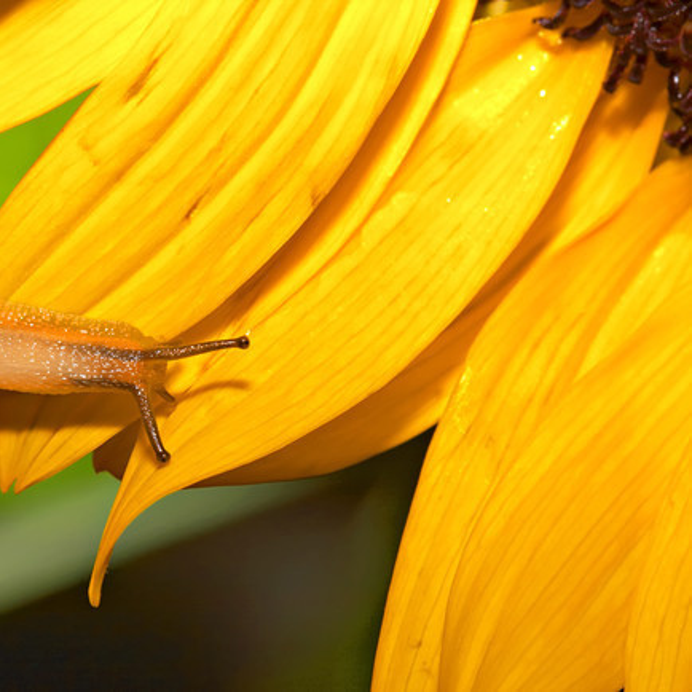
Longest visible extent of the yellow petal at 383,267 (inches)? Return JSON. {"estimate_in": 1.8}
